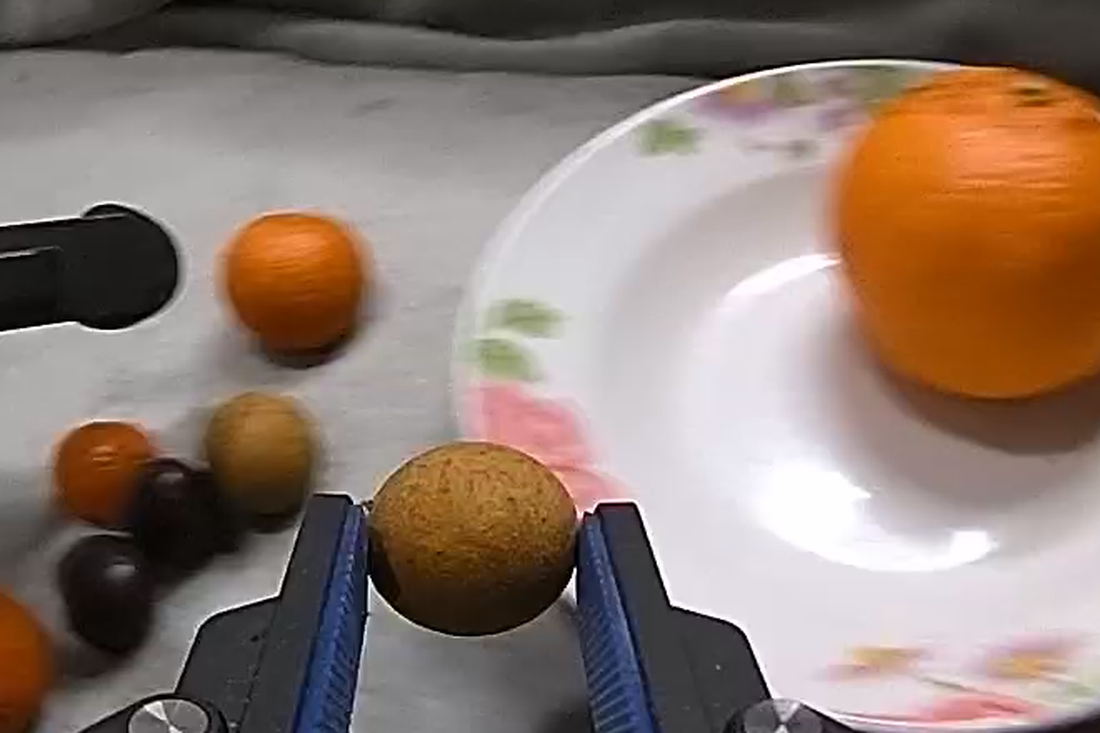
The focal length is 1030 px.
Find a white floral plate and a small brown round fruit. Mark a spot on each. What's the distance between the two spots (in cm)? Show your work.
White floral plate: at (920, 560), depth ≈ 17.7 cm
Small brown round fruit: at (467, 523), depth ≈ 11.7 cm
Gap across the image ≈ 9.1 cm
Depth gap = 17.7 - 11.7 = 6.0 cm
Total distance = √(gap across the image² + depth gap²) = √(9.1² + 6.0²) = 10.9 cm
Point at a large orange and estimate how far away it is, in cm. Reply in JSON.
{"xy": [995, 222], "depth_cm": 16.8}
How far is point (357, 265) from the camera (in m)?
0.255
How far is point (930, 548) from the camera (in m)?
0.179
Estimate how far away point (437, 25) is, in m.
0.371
